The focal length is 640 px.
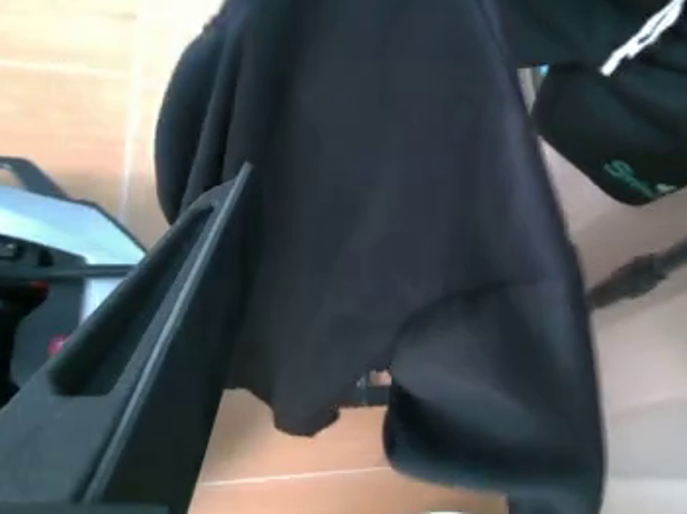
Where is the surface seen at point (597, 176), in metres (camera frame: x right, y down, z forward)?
(0.365, -0.115, 0.861)

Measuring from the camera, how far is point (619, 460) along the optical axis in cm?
102.7

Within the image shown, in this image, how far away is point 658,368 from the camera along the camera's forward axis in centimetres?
92.8

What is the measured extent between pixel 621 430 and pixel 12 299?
0.976 metres

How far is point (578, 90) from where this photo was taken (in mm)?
718

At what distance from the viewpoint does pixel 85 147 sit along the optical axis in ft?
4.409

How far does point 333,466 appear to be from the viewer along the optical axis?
128.7 cm

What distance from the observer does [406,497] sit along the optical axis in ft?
4.241

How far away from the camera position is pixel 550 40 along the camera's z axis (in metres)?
0.684

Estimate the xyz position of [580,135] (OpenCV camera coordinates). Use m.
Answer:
(0.312, -0.160, 0.793)

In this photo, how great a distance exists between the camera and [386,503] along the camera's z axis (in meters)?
1.287

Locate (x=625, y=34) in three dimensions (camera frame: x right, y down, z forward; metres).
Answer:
(0.286, -0.228, 0.600)

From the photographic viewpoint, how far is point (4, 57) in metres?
1.345
